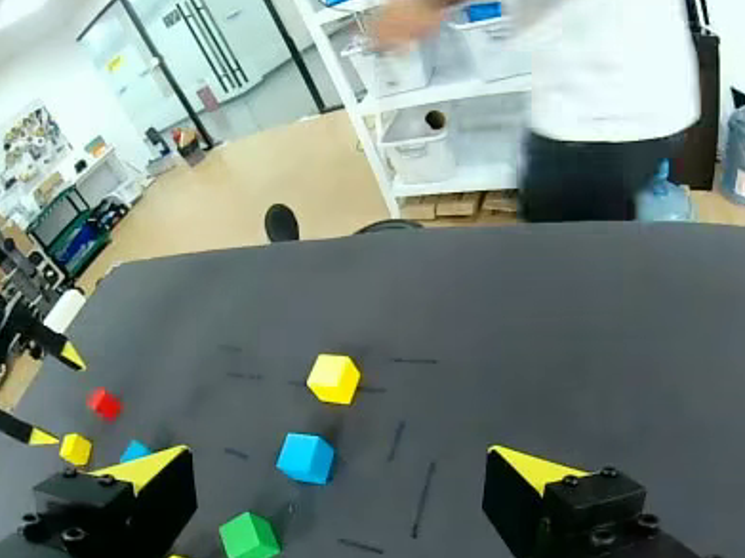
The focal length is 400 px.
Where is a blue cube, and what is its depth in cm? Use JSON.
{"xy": [305, 459], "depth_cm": 28.1}
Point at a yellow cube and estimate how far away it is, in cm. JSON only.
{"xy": [334, 378], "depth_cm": 32.7}
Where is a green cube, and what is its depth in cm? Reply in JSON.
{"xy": [250, 543], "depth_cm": 24.8}
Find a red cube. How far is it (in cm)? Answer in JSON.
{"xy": [101, 400], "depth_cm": 43.8}
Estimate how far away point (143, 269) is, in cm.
72.4
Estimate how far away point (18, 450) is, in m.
0.494
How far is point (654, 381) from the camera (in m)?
0.238
